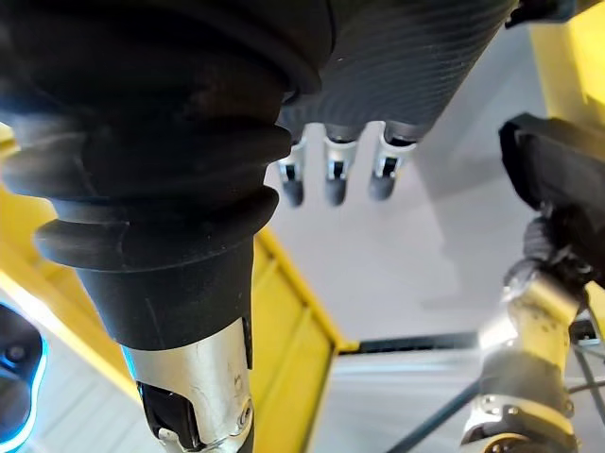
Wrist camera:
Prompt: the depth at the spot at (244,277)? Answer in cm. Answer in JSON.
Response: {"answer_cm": 8.1}

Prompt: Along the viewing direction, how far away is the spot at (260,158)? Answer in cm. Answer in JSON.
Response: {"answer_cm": 6.1}

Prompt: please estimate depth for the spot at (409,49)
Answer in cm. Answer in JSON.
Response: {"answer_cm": 7.0}

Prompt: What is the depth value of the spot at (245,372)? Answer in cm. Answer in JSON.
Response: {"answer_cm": 9.6}

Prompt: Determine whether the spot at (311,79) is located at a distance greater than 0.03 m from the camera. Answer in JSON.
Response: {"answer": true}

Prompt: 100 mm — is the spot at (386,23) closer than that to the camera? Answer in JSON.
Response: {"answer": true}

